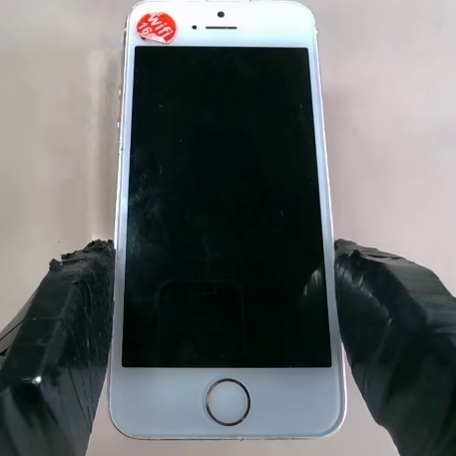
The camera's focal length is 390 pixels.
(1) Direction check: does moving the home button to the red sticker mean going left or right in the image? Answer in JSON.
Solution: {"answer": "left"}
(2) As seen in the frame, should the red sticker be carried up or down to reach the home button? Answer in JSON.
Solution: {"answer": "down"}
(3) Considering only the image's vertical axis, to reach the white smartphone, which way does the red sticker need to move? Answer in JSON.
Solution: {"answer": "down"}
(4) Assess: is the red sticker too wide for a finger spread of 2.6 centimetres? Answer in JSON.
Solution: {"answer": false}
